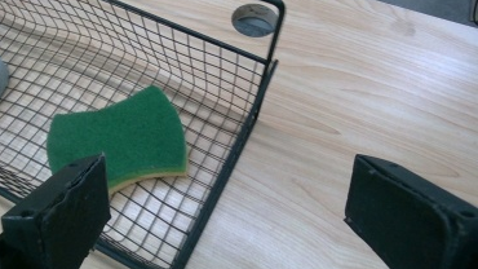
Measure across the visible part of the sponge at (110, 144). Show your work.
Actual size ≈ 9.9 cm
Edge pixels: (50, 160), (181, 127)
Size in pixels = √((181 - 50)² + (160 - 127)²) = 135 px
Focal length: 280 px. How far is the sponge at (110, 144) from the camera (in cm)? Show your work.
Depth = focal length · actual size / size in pixels = 280 · 9.9 / 135 = 20.5 cm
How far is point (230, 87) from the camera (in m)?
0.261
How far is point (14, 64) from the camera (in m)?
0.274
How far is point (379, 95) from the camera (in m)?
0.260
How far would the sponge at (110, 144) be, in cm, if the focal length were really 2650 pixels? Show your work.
Depth = focal length · actual size / size in pixels = 2650 · 9.9 / 135 = 194.3 cm
